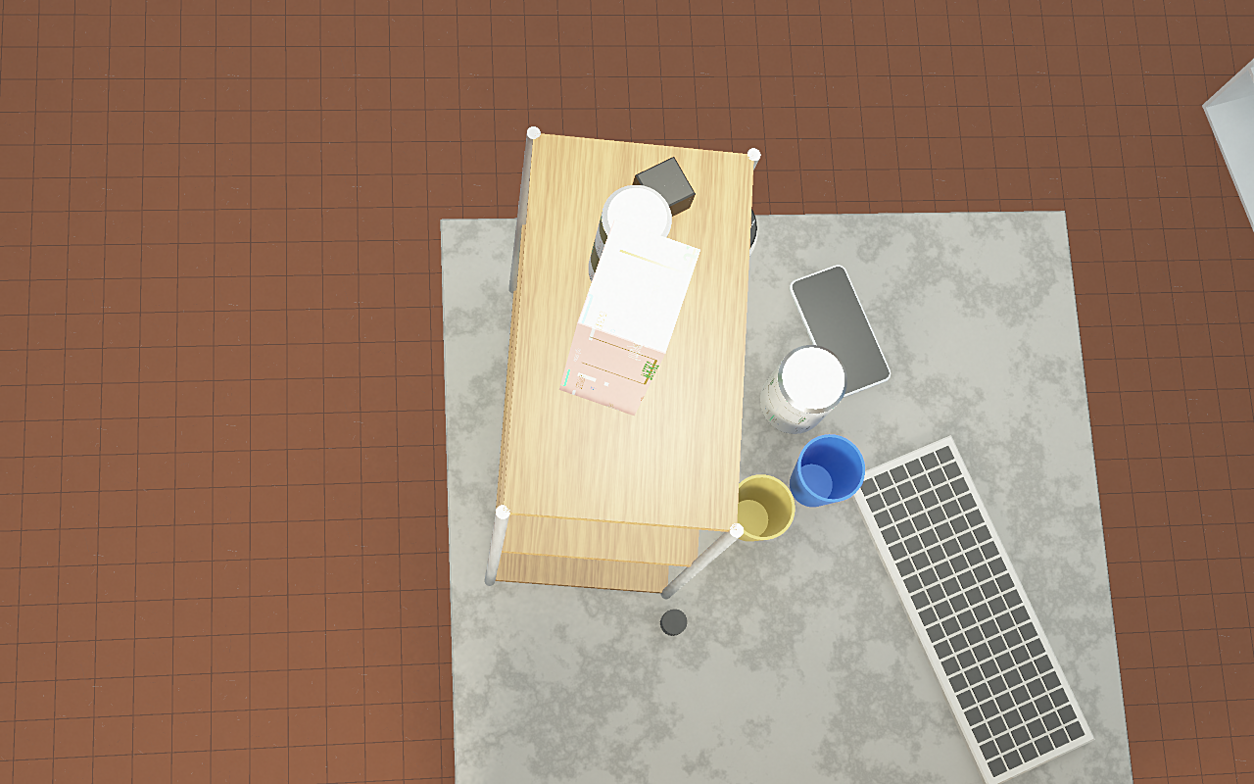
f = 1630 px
Operator: the depth at the cap seen at (673, 622)?
Robot: around 5.6 ft
Operator: What's the distance to the point at (577, 478) from the camera position?
Robot: around 4.3 ft
Operator: Need depth of the cube seen at (668, 184) from the camera.
Robot: around 4.4 ft
Operator: How distant is the cup seen at (764, 508) from the cap seen at (673, 622)?
Robot: around 0.5 ft
Operator: Assess if the box seen at (628, 317) is at a larger distance from the camera than the cup seen at (764, 508).
Robot: no
